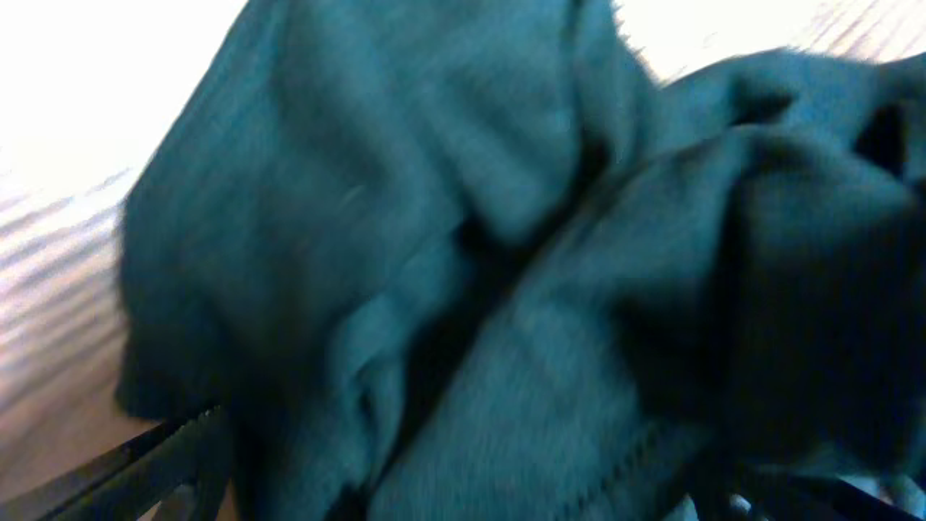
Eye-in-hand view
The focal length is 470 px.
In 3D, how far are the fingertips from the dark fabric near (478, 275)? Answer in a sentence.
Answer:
The dark fabric near (478, 275) is located 3.9 cm from the end effector's fingertips.
